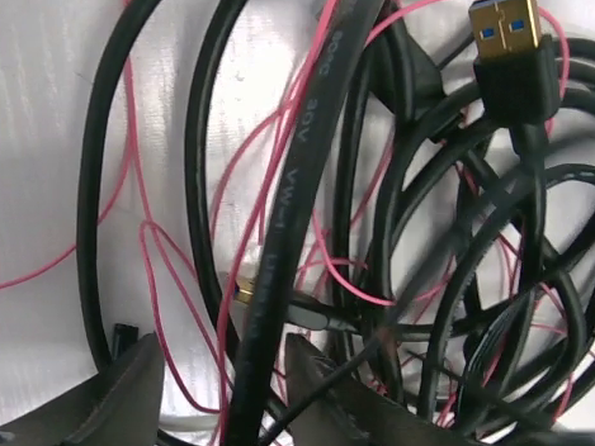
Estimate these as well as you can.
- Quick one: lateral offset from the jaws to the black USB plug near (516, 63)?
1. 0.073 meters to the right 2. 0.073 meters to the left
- 1. 0.073 meters to the right
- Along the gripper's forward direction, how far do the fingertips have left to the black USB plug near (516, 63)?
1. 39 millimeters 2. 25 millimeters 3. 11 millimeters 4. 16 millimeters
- 1. 39 millimeters
